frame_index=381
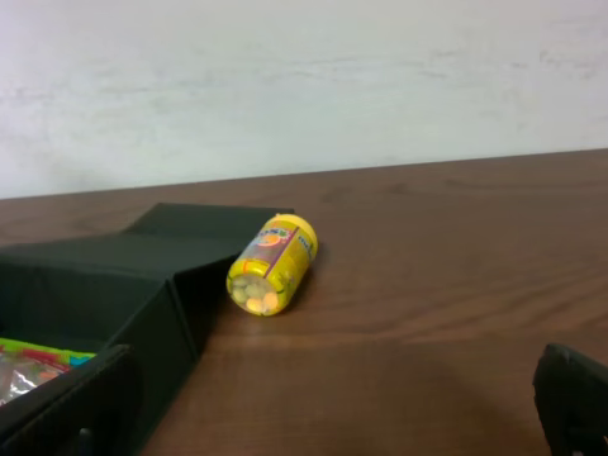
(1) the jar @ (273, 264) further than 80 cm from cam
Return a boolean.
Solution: false
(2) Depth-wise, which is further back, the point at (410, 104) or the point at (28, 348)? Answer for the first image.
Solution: the point at (410, 104)
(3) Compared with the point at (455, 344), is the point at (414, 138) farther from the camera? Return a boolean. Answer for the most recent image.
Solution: true
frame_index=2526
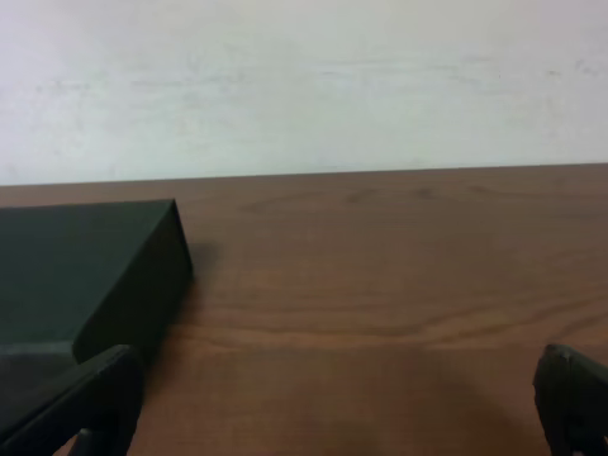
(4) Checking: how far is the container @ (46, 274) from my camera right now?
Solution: about 30.7 cm
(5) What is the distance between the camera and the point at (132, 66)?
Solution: about 59.4 cm
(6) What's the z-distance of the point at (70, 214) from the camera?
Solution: about 38.6 cm
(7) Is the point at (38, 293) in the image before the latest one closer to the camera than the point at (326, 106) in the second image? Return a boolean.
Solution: true
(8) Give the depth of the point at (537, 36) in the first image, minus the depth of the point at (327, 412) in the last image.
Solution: 22.4 cm
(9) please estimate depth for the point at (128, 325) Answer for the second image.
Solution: about 30.2 cm
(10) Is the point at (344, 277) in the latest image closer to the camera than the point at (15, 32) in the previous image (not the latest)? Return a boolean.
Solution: true
